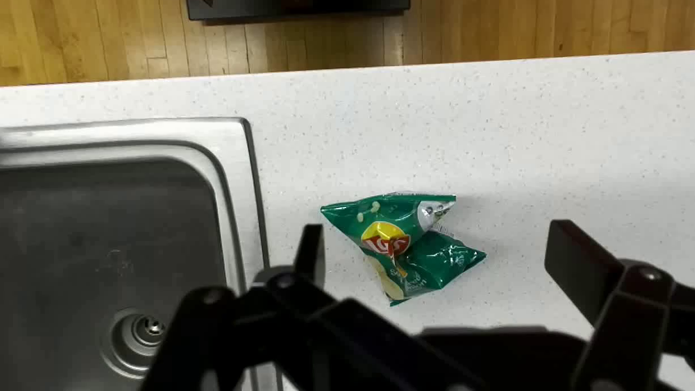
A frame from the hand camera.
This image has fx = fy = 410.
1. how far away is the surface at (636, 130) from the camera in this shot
The camera is 44.5 centimetres from the surface at (636, 130).
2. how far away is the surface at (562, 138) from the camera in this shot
The camera is 44.5 centimetres from the surface at (562, 138).
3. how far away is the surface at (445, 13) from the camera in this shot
The camera is 122.0 centimetres from the surface at (445, 13).
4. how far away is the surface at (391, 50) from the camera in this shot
The camera is 124.2 centimetres from the surface at (391, 50).
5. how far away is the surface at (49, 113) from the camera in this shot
The camera is 42.3 centimetres from the surface at (49, 113).
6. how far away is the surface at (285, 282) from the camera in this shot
The camera is 11.4 centimetres from the surface at (285, 282).
